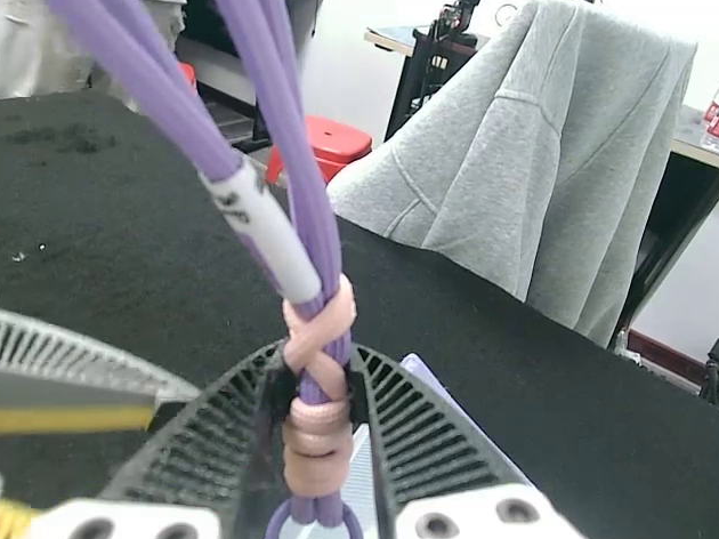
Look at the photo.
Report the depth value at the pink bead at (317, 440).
118 mm.
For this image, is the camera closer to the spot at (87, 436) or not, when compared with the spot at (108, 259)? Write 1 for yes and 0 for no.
1
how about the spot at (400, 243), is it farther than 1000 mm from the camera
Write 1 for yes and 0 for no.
0
